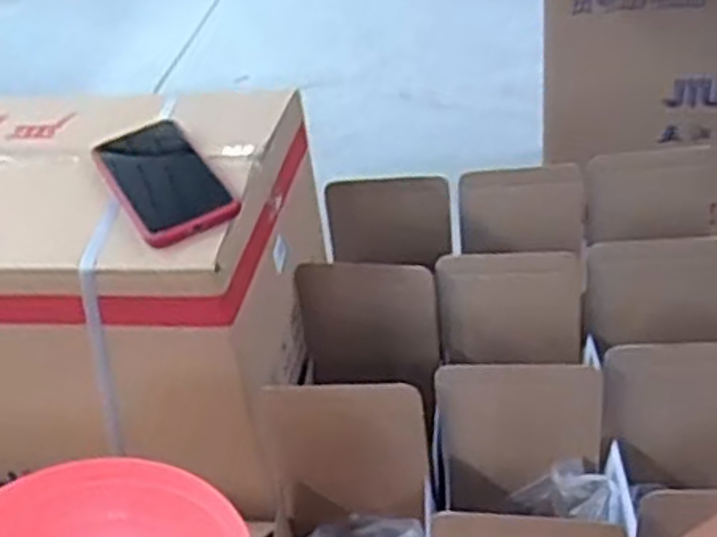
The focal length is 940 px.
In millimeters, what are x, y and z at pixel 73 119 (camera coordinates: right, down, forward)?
(-270, -139, 910)

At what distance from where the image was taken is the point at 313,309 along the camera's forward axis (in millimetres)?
914

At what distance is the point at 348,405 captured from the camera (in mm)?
765

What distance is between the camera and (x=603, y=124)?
1.527 m

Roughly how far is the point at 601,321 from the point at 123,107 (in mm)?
511

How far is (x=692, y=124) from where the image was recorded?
1.441 metres

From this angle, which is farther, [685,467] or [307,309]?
[307,309]

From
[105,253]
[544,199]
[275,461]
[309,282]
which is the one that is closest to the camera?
[105,253]

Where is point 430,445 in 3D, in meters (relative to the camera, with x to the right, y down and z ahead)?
(0.060, 0.148, 0.773)

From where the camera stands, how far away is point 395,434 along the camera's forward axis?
2.519ft

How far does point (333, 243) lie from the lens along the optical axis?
1.050 meters

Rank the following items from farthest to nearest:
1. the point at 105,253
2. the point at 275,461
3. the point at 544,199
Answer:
the point at 544,199 > the point at 275,461 > the point at 105,253

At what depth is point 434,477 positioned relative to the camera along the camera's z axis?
0.801m

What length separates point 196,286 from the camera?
0.710 metres

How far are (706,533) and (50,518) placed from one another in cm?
43.3

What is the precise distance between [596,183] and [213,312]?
478 mm

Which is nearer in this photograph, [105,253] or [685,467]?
[105,253]

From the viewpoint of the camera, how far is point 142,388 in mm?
789

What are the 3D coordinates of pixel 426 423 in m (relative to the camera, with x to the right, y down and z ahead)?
(0.056, 0.128, 0.764)

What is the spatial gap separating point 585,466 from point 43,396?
0.481 metres

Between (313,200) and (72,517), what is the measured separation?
0.477m

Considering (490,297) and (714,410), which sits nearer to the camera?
(714,410)

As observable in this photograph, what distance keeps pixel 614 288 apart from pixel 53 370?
0.520m
